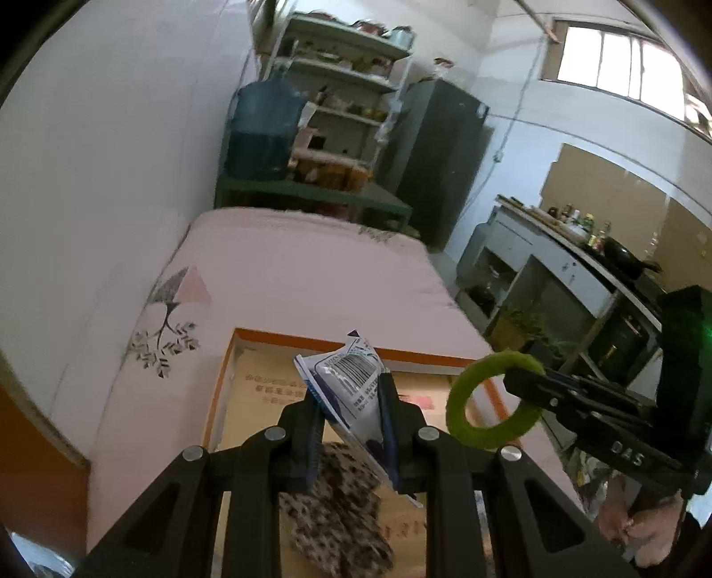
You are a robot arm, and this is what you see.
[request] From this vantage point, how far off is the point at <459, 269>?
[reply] 72.4 inches
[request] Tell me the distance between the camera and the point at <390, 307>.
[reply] 16.8 inches
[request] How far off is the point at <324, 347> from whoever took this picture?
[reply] 10.8 inches
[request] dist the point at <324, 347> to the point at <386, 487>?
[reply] 5.8 inches
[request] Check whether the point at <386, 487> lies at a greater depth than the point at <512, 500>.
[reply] yes
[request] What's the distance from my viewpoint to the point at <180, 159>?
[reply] 14.0 inches
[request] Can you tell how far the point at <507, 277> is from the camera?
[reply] 55.0 inches
